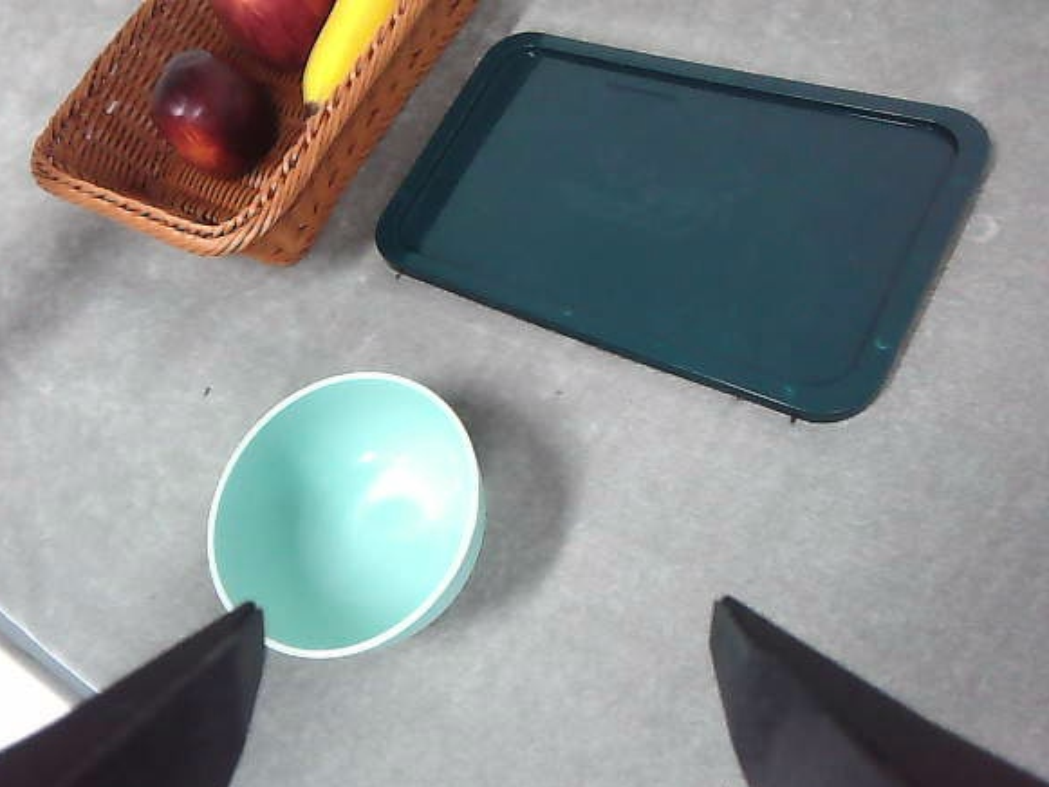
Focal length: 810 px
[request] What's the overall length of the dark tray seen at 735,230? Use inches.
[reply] It's about 10.6 inches long.
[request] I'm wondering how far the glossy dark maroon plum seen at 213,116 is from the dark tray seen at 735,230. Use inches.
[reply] Around 11.5 inches, point to point.
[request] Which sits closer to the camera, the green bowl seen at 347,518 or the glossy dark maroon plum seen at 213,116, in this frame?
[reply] Should be the green bowl.
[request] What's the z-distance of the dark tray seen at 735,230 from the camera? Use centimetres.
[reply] It's 38.3 centimetres away.
